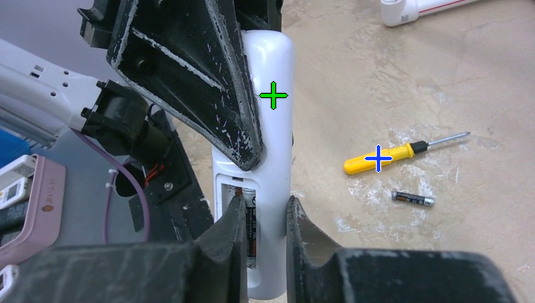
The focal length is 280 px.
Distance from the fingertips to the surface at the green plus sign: 5.9cm.
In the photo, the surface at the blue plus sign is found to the right of the gripper.
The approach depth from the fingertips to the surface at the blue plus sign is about 14.0cm.
